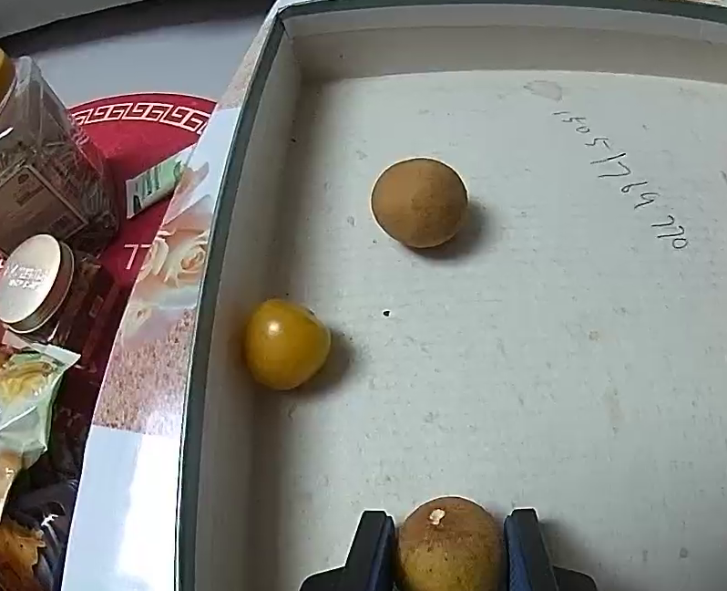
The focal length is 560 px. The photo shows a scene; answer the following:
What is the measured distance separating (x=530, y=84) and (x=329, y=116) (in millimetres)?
72

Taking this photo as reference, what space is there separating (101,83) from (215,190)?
1.28 m

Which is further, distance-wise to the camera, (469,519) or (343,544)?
(343,544)

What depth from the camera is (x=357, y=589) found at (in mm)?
86

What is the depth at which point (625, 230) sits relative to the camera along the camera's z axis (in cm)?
15.1

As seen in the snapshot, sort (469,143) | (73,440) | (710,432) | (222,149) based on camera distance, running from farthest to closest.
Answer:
(73,440) → (222,149) → (469,143) → (710,432)

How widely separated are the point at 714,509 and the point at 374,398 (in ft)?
0.30

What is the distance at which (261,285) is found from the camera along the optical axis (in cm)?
15.4

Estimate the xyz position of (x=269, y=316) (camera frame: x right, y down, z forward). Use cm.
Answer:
(-2.3, 0.5, 13.6)

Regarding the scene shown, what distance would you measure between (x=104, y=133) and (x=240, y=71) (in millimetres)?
386

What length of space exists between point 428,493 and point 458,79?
0.14 metres

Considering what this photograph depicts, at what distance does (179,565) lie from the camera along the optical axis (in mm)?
100

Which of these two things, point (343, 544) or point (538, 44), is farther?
point (538, 44)

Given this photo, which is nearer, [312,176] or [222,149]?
[312,176]

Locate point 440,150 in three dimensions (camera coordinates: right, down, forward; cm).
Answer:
(2.4, -4.7, 17.6)

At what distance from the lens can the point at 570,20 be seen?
0.17 meters

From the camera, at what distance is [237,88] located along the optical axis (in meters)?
0.22

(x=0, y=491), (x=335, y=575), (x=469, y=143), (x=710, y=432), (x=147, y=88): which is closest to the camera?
(x=335, y=575)

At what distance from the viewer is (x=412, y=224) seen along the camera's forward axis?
0.14 meters

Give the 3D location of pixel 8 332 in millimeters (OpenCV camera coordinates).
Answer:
(-273, 16, 368)

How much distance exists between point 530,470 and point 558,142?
105 mm

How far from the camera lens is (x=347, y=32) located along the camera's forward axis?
185mm

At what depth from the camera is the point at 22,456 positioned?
27.8cm
